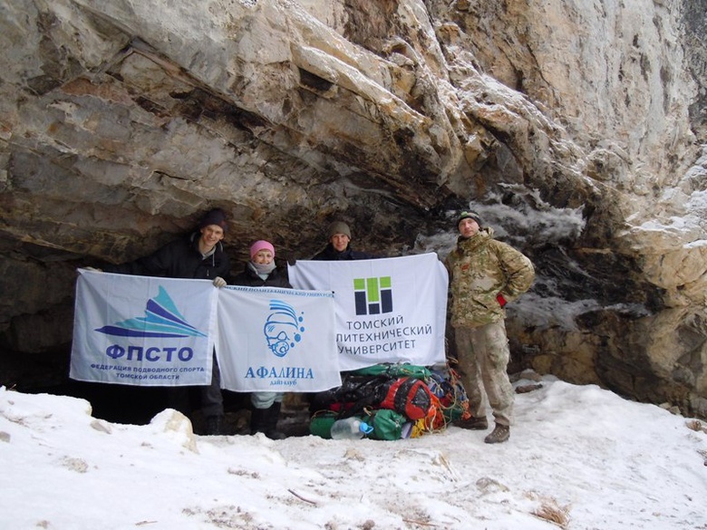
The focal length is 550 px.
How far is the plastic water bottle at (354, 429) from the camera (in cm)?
474.6
